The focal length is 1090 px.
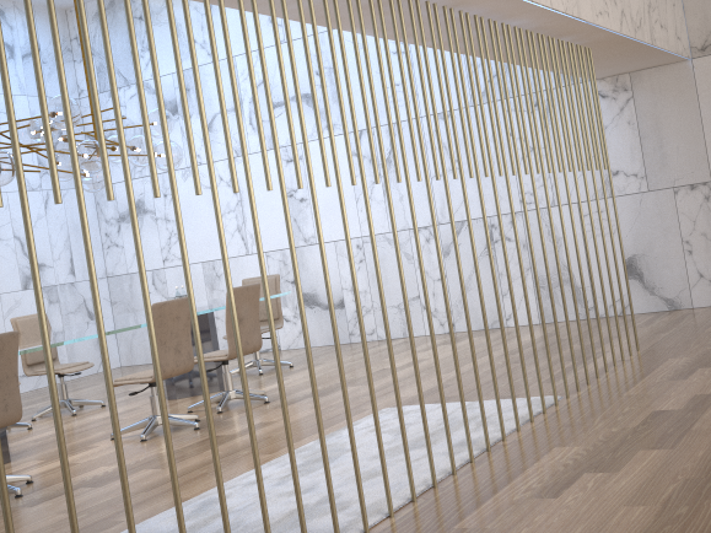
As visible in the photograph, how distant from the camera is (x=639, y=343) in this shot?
9.30 meters

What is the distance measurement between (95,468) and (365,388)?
8.62ft

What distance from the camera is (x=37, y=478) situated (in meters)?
7.10

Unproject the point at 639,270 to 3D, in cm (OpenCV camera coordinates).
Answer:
(295, 4, 1155)

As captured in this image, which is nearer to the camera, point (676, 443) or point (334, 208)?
point (676, 443)

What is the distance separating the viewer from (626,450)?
5442 mm

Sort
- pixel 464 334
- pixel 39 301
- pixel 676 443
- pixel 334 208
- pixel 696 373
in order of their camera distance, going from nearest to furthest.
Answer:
pixel 39 301
pixel 676 443
pixel 696 373
pixel 464 334
pixel 334 208

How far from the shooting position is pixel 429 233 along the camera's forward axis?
496 inches

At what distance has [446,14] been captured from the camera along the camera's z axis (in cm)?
615

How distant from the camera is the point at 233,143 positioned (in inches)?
540

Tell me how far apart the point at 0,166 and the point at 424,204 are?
5.83m

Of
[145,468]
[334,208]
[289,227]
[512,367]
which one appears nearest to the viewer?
[289,227]

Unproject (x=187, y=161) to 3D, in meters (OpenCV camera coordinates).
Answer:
(-2.20, -1.37, 14.08)

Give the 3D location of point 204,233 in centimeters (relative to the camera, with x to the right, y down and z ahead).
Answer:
(-196, -42, 1405)

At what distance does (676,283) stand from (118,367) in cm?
749

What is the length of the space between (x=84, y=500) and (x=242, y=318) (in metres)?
3.08

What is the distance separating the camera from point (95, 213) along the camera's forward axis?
14.8m

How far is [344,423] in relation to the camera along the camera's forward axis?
24.5 feet

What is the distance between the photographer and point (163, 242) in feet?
47.2

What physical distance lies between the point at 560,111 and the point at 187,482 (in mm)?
3745

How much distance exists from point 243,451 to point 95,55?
9.11 meters

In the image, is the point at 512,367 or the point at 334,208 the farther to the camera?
the point at 334,208

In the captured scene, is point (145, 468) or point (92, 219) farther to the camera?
point (92, 219)
